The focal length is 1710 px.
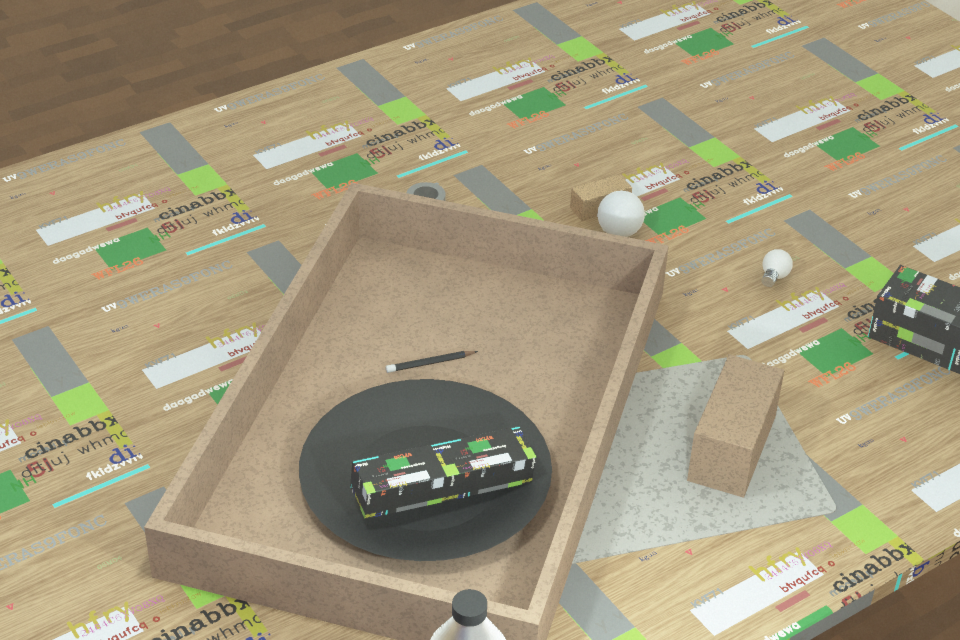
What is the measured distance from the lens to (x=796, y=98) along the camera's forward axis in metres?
2.412

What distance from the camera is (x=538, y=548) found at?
175.8 centimetres

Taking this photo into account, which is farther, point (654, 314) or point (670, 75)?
point (670, 75)

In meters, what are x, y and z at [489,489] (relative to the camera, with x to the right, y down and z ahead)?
(0.010, 0.178, 1.788)

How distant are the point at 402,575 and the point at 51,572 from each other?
35.4cm

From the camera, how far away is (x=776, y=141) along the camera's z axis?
7.646 ft

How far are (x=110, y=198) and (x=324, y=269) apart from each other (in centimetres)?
34.9

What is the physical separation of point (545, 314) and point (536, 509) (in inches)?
13.29

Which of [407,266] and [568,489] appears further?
[407,266]

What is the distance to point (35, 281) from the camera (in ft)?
6.777

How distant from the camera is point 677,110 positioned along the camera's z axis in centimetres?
238.2

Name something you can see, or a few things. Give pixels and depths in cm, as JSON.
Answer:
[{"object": "box", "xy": [442, 472], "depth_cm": 175.0}, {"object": "pencil", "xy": [428, 361], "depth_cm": 196.1}]

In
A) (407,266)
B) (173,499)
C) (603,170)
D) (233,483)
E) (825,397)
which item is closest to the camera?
(173,499)

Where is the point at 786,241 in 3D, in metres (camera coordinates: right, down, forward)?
(0.389, -0.100, 2.163)

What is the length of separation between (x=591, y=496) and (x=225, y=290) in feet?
1.803

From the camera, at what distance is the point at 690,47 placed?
8.229 ft

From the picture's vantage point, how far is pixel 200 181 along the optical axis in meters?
2.228

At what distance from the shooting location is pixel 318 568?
5.368ft
